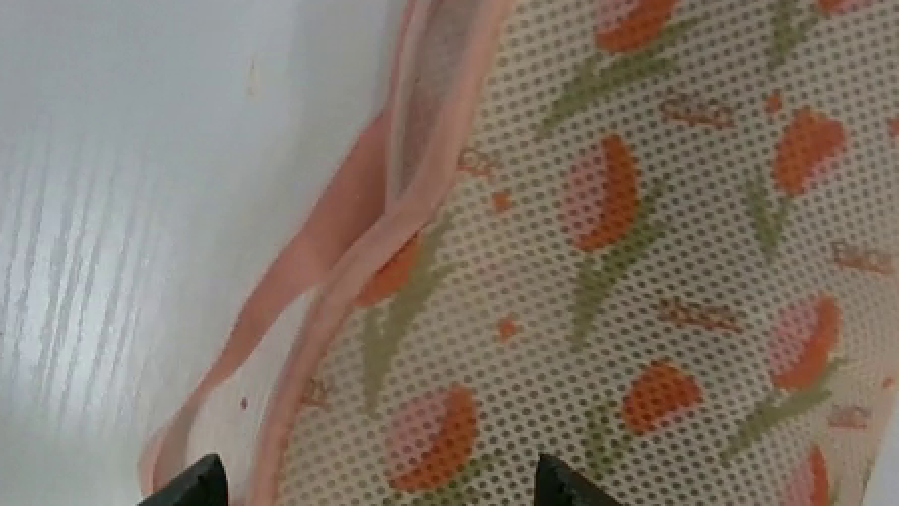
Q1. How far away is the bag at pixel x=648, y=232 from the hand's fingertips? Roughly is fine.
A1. 97 millimetres

